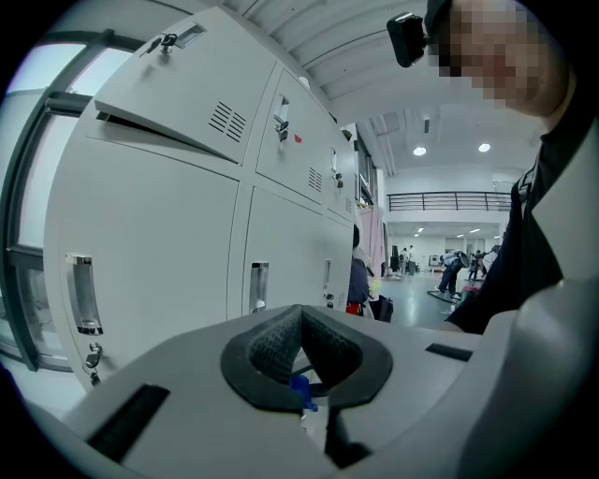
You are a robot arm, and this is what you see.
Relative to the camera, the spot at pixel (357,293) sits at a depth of 99.6 centimeters.
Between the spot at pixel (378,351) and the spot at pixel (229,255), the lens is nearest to the spot at pixel (378,351).
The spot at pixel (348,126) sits 198.6 centimeters from the camera.
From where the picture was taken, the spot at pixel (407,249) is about 470.3 centimeters away.
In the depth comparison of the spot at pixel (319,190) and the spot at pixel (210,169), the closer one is the spot at pixel (210,169).
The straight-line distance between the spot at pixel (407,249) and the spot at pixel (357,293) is 525.4 centimeters.
